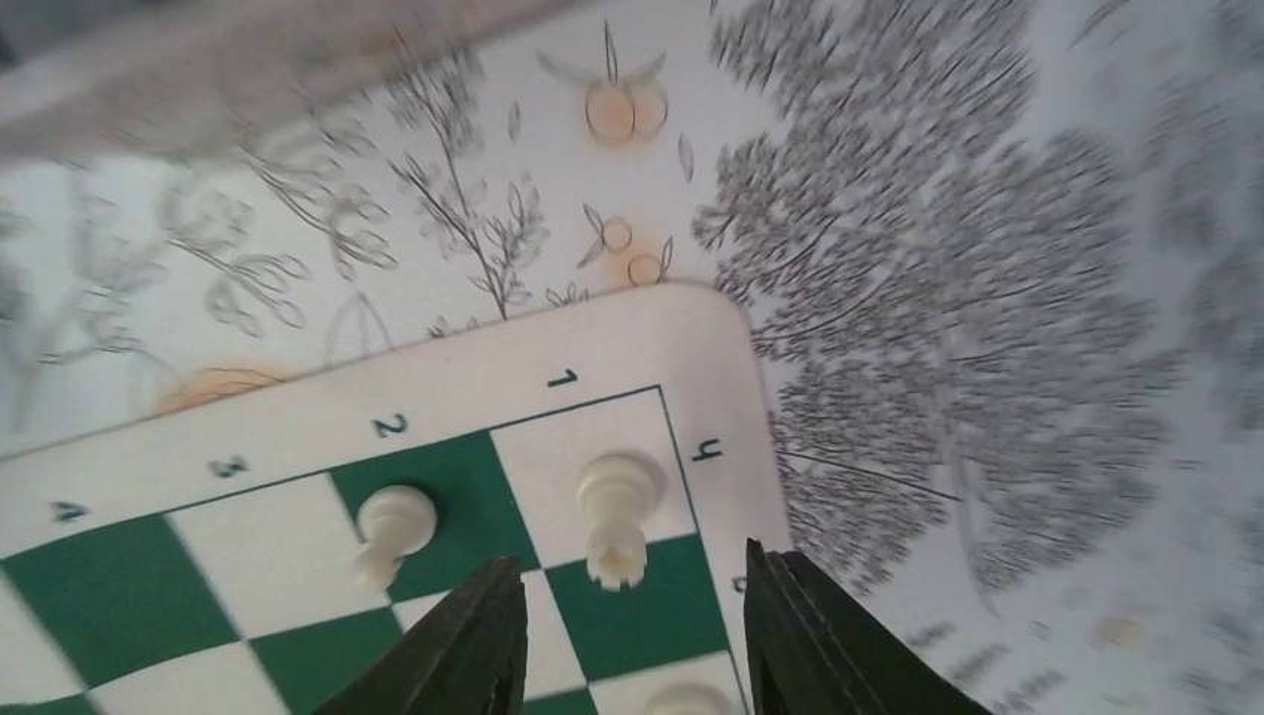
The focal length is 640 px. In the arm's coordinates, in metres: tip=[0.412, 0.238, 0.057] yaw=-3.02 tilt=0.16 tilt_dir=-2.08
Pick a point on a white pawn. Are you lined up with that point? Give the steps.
White pawn: at (397, 520)
Spot straight below the gripper: (629, 454)
Gap right in the image ≈ -0.050 m
Gap up in the image ≈ -0.010 m
Image right, in the arm's axes = (cos(yaw), sin(yaw)) = (cos(-3.02), sin(-3.02)) = (-0.993, -0.121)
Image up, in the arm's axes = (-sin(yaw), cos(yaw)) = (0.121, -0.993)
Move = gap right · image right + gap up · image up = -0.050 · (-0.993, -0.121) + (-0.010) · (0.121, -0.993) = (0.048, 0.016) m
Goal = tip + move = (0.412, 0.238) + (0.048, 0.016) = (0.460, 0.254) m
Distance to move = √(0.048² + 0.016²) = 0.051 m
Lined up (within 0.02 m)? 0.051 ≥ 0.02, so no
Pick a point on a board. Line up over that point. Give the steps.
Board: at (187, 607)
Spot straight below the gripper: (629, 454)
Gap right in the image ≈ -0.104 m
Gap up in the image ≈ -0.035 m
Image right, in the arm's axes = (cos(yaw), sin(yaw)) = (cos(-3.02), sin(-3.02)) = (-0.993, -0.121)
Image up, in the arm's axes = (-sin(yaw), cos(yaw)) = (0.121, -0.993)
Move = gap right · image right + gap up · image up = -0.104 · (-0.993, -0.121) + (-0.035) · (0.121, -0.993) = (0.099, 0.047) m
Goal = tip + move = (0.412, 0.238) + (0.099, 0.047) = (0.511, 0.285) m
Distance to move = √(0.099² + 0.047²) = 0.110 m
Already lined up (within 0.02 m)? 0.110 ≥ 0.02, so no
